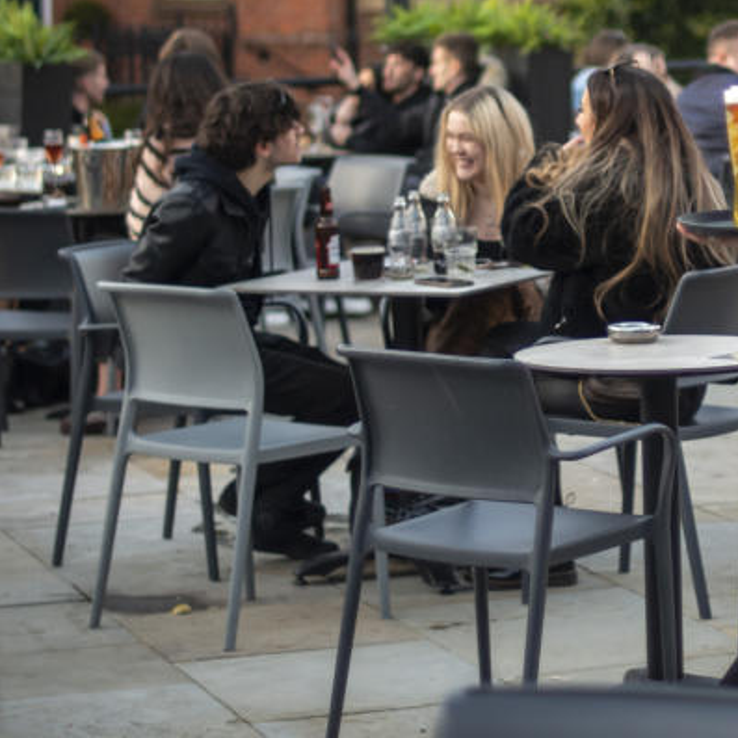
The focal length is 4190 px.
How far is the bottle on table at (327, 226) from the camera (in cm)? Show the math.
Endpoints: (325, 187), (328, 279)
Real size ≈ 29.5 cm
Size in the image = √((328 - 325)² + (279 - 187)²) = 92 px
Distance from the camera = focal length · real size / size in the image = 4190 · 29.5 / 92 = 1343.5 cm
